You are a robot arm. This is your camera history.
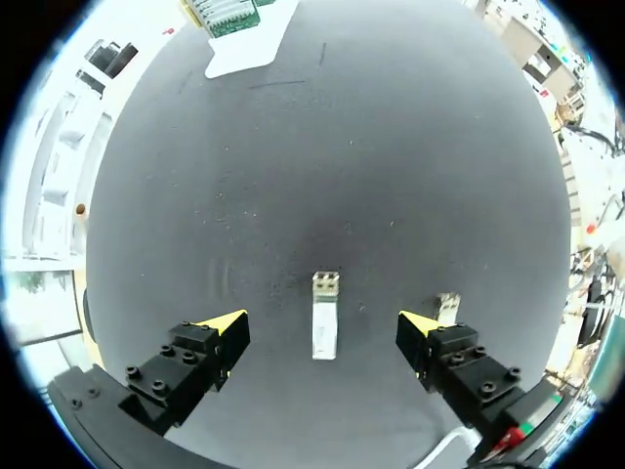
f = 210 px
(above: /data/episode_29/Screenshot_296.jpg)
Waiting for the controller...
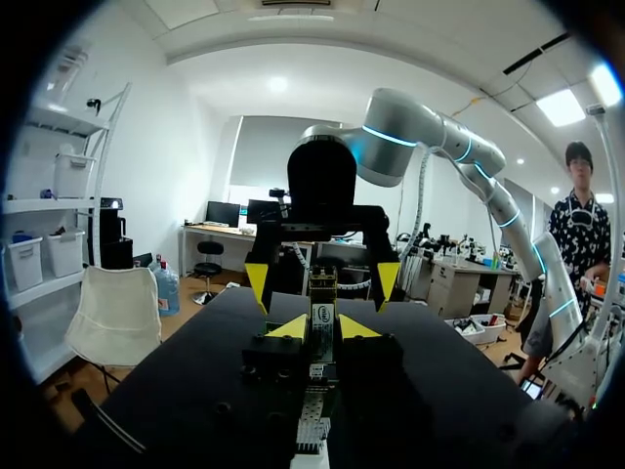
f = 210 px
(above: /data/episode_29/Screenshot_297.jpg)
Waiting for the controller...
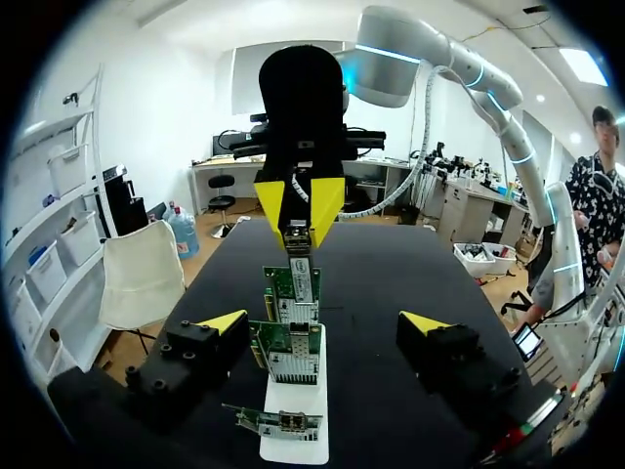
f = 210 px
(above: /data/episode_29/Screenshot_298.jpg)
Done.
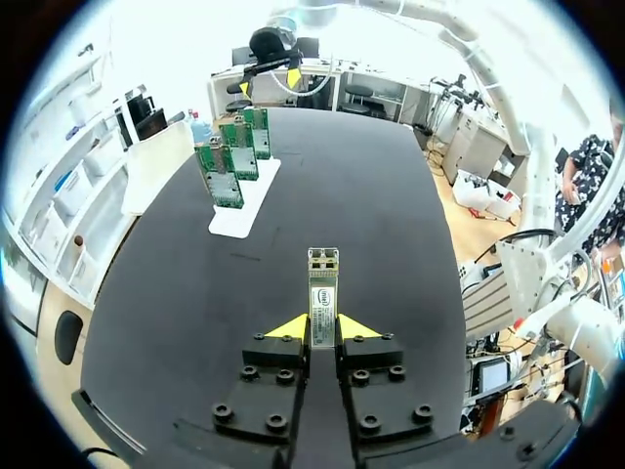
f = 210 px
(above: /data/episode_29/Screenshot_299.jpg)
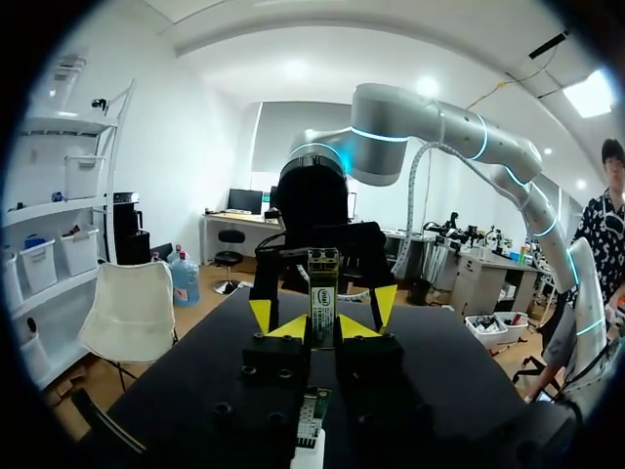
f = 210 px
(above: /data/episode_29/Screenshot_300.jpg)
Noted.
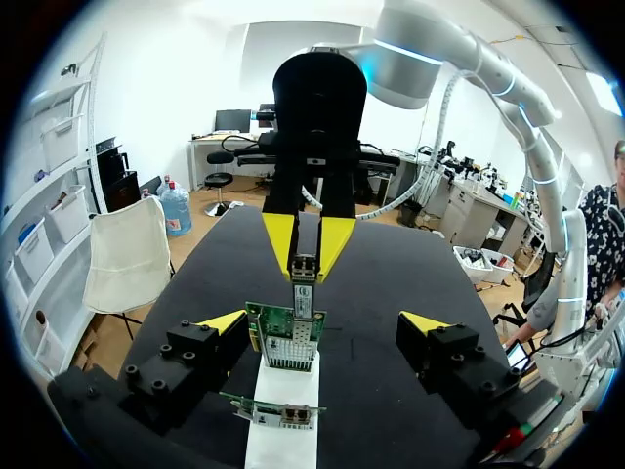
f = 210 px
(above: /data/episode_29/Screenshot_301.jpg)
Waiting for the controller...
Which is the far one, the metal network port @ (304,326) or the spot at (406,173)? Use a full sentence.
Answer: Ranking the metal network port @ (304,326) and the spot at (406,173) by depth, the farther comes out as the spot at (406,173).
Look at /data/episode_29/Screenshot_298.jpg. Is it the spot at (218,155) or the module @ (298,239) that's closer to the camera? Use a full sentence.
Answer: Out of the spot at (218,155) and the module @ (298,239), closest to the camera is the module @ (298,239).
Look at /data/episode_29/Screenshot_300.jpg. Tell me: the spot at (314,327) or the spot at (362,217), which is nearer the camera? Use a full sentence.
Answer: Weighing the spot at (314,327) against the spot at (362,217) for camera distance, the nearer is the spot at (314,327).
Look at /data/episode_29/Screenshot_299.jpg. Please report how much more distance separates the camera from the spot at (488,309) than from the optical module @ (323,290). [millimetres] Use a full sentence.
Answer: Seen from the camera, the spot at (488,309) lies further off than the optical module @ (323,290) by about 351 mm.
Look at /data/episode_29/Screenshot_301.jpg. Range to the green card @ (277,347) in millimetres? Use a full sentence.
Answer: The green card @ (277,347) has a depth from the camera of 182 mm.
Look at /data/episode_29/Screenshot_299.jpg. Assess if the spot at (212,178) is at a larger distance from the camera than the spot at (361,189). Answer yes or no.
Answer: no
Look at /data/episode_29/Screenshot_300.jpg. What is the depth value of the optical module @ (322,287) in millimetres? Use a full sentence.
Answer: Measured from the camera, the optical module @ (322,287) is 111 mm away.
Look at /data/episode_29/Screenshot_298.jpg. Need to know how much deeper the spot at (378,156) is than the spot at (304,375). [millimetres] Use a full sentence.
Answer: The spot at (378,156) sits deeper in the scene than the spot at (304,375), by 2425 mm.
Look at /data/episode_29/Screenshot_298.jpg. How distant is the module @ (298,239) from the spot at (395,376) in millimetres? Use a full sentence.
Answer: A string stretched from the spot at (395,376) to the module @ (298,239) would measure 256 mm.
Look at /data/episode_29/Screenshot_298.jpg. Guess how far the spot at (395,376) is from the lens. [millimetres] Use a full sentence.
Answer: The camera sees the spot at (395,376) at a depth of 239 mm.
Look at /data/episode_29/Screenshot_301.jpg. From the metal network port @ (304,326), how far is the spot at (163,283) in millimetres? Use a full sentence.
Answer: The estimated distance from the spot at (163,283) to the metal network port @ (304,326) is 989 mm.
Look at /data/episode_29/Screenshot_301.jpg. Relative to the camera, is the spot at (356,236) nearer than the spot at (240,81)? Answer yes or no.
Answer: yes
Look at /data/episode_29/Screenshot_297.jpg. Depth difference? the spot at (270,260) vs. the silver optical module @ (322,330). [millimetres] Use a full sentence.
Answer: With the silver optical module @ (322,330) set to zero depth, the spot at (270,260) sits at 62 mm.
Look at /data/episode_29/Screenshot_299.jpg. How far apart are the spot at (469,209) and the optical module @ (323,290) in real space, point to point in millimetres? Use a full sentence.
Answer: distance from the spot at (469,209) to the optical module @ (323,290) is roughly 2052 mm
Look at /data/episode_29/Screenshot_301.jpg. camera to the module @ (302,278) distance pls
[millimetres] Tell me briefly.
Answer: Measured from the camera, the module @ (302,278) is 118 mm away.
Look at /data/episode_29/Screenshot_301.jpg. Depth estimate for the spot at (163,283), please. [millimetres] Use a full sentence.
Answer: Judging by eye, the spot at (163,283) is 770 mm from the camera.
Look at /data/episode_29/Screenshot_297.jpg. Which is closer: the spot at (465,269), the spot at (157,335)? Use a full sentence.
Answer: When the spot at (465,269) and the spot at (157,335) are compared by distance to the camera, the closer is the spot at (157,335).
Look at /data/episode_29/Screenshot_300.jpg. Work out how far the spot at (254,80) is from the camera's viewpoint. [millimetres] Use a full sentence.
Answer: The estimated depth of the spot at (254,80) from the camera is 1997 mm.
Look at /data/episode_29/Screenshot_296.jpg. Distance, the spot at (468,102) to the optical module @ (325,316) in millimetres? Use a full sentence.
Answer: Taking depth into account, the spot at (468,102) and the optical module @ (325,316) are 225 mm apart.
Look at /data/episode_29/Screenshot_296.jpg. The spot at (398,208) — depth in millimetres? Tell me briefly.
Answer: The depth of the spot at (398,208) is 126 mm.
